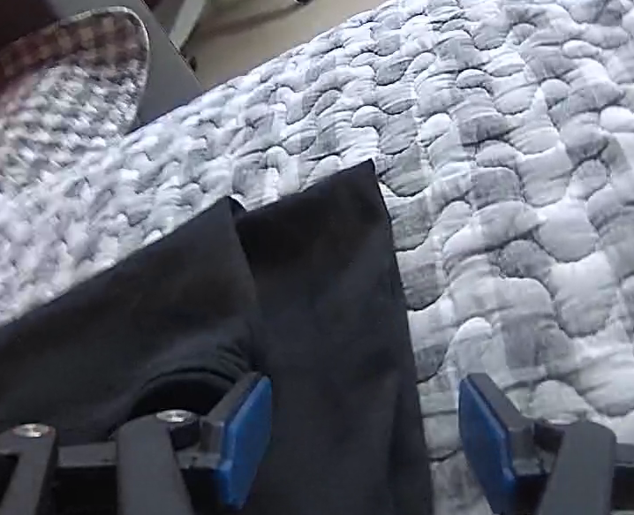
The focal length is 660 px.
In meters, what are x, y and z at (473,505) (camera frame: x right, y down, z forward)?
(0.033, 0.054, 0.131)

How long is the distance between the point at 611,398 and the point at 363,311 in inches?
2.84

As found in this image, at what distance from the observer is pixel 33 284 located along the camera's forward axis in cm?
33.6

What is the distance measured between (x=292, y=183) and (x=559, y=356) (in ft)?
0.460

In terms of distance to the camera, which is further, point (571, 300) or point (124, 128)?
point (124, 128)

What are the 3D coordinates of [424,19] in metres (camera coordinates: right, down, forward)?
(0.053, -0.119, 0.311)

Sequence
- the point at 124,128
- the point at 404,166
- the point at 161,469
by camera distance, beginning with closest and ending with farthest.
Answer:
the point at 161,469, the point at 404,166, the point at 124,128

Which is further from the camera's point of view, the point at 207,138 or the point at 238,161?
the point at 207,138

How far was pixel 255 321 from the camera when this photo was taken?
18.1cm

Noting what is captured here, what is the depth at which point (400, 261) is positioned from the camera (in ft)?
0.689

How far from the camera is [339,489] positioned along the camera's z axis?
5.55 inches

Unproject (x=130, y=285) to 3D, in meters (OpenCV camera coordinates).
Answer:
(-0.071, 0.011, 0.244)

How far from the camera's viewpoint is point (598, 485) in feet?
0.227

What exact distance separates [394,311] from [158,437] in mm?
109

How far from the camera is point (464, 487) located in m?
0.135

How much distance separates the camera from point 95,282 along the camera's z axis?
0.854 ft

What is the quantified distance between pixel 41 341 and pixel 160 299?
0.250ft

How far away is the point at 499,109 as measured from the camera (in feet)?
0.776

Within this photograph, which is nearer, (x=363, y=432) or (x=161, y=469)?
(x=161, y=469)

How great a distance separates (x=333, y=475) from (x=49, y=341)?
16.7 centimetres

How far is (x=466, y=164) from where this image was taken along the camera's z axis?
224 mm

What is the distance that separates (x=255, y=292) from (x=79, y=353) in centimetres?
9.5

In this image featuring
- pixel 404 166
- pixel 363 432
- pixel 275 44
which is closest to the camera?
pixel 363 432
